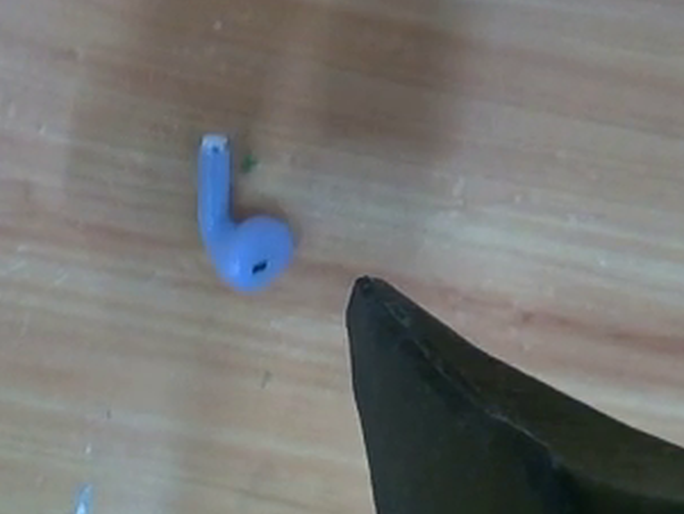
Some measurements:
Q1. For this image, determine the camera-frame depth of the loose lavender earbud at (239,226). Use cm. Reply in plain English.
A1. Relative to the camera, the loose lavender earbud at (239,226) sits at a depth of 18.2 centimetres.

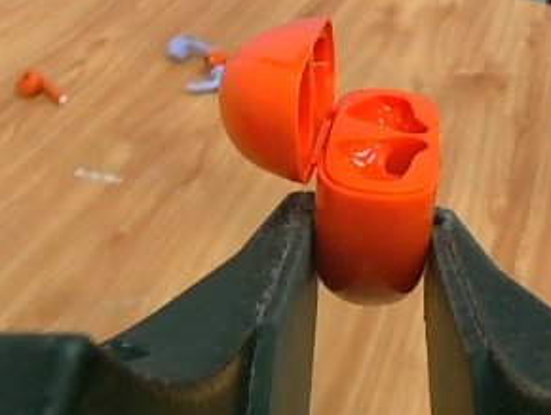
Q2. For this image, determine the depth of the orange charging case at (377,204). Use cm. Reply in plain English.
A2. Relative to the camera, the orange charging case at (377,204) sits at a depth of 11.4 centimetres.

